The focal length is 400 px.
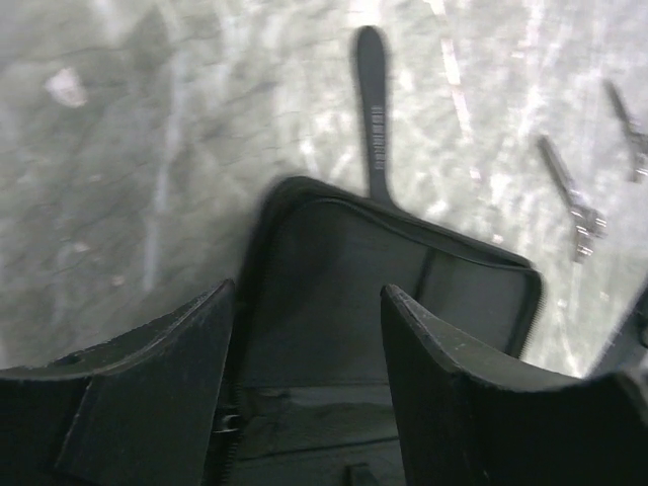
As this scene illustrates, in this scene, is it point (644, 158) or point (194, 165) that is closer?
point (194, 165)

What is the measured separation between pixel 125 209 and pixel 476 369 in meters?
0.117

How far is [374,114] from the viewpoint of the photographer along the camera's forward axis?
19.1cm

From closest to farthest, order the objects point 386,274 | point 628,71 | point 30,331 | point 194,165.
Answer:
point 30,331 → point 194,165 → point 386,274 → point 628,71

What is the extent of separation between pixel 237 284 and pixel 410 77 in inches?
5.33

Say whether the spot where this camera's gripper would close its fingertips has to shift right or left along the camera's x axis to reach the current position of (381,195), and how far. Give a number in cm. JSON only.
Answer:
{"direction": "right", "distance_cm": 3.6}

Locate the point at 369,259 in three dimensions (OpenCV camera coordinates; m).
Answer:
(0.023, 0.007, 0.199)

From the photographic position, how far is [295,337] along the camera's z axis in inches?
7.12

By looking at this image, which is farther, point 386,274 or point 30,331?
point 386,274

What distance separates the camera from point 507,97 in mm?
257

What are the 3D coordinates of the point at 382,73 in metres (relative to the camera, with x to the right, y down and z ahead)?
(0.029, -0.083, 0.190)

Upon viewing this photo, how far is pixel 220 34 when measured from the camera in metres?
0.142

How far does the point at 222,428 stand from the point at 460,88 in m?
0.215

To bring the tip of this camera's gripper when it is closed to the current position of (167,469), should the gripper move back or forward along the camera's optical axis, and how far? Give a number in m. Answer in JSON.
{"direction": "back", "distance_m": 0.062}

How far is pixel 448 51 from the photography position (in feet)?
0.708

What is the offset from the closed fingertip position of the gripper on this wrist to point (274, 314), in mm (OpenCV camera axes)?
(-15, 12, 23)

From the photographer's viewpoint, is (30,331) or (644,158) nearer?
(30,331)

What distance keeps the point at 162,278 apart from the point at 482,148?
204 mm

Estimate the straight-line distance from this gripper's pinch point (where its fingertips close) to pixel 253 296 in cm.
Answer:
2.8

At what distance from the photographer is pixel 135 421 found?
0.072 m

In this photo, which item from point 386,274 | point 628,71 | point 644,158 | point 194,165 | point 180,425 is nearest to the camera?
point 180,425

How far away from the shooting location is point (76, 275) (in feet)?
0.417

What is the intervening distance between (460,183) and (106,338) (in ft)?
0.665

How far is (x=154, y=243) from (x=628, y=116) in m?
0.456

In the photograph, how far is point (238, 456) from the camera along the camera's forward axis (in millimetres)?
172

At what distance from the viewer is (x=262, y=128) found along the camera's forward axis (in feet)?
0.517

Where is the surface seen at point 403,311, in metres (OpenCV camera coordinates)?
(0.023, 0.019, 0.114)
